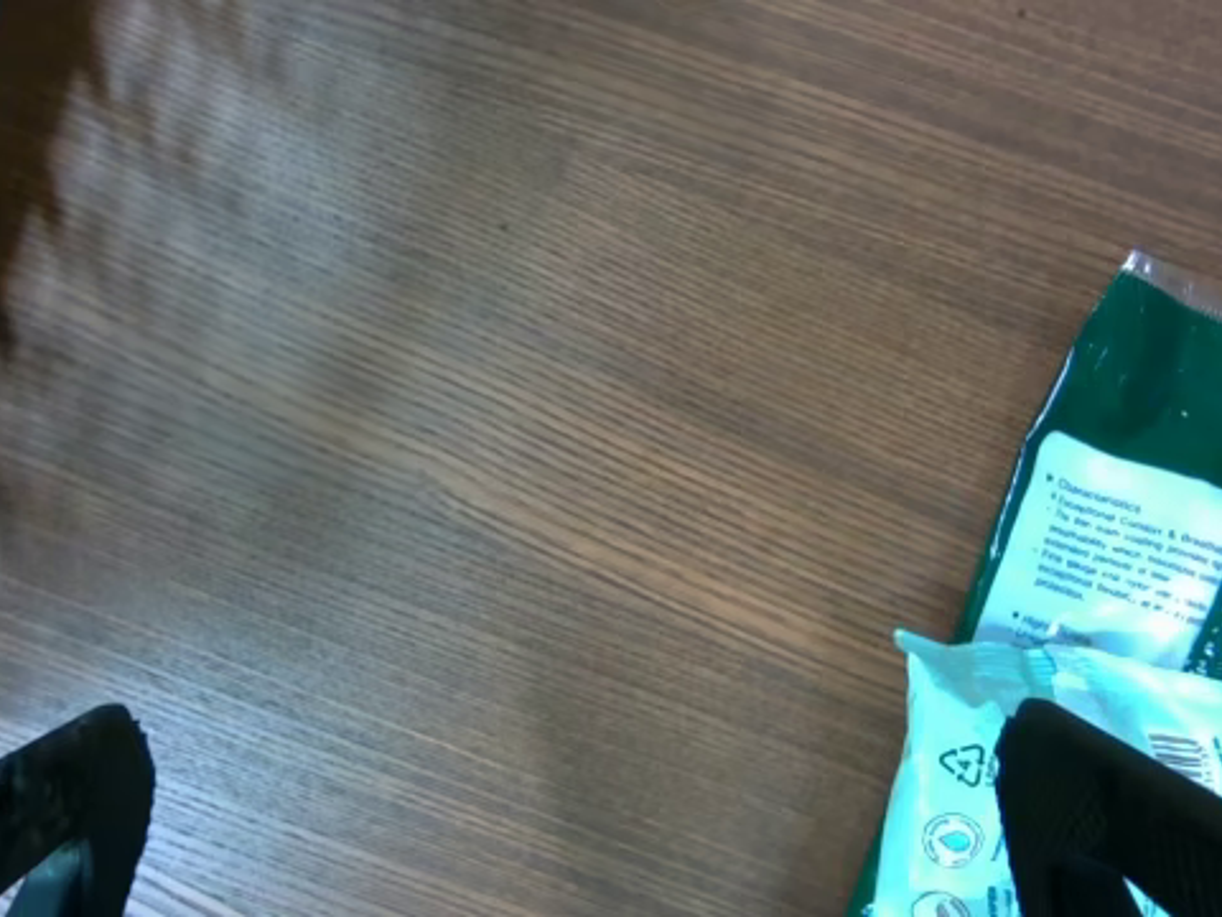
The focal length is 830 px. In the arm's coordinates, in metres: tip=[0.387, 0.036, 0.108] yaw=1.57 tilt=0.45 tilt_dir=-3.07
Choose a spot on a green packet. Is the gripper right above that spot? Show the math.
Green packet: pixel (1192, 556)
Spot straight below the gripper: (593, 589)
Gap right in the picture ≈ 0.146 m
Gap up in the picture ≈ 0.011 m
Picture right, in the arm's axes = (cos(yaw), sin(yaw)) = (cos(1.57), sin(1.57)) = (0.001, 1.000)
Picture up, in the arm's axes = (-sin(yaw), cos(yaw)) = (-1.000, 0.001)
Move = gap right × picture right + gap up × picture up = 0.146 × (0.001, 1.000) + 0.011 × (-1.000, 0.001) = (-0.011, 0.146) m
New position = tip + move = (0.387, 0.036) + (-0.011, 0.146) = (0.376, 0.182) m
Distance to move = √((-0.011)² + 0.146²) = 0.146 m
Lined up (within 0.02 m)? 0.146 ≥ 0.02, so no
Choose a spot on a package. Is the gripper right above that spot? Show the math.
Package: pixel (1185, 717)
Spot straight below the gripper: (593, 589)
Gap right in the picture ≈ 0.134 m
Gap up in the picture ≈ -0.024 m
Picture right, in the arm's axes = (cos(yaw), sin(yaw)) = (cos(1.57), sin(1.57)) = (0.001, 1.000)
Picture up, in the arm's axes = (-sin(yaw), cos(yaw)) = (-1.000, 0.001)
Move = gap right × picture right + gap up × picture up = 0.134 × (0.001, 1.000) + (-0.024) × (-1.000, 0.001) = (0.024, 0.134) m
New position = tip + move = (0.387, 0.036) + (0.024, 0.134) = (0.411, 0.170) m
Distance to move = √(0.024² + 0.134²) = 0.136 m
Lined up (within 0.02 m)? 0.136 ≥ 0.02, so no
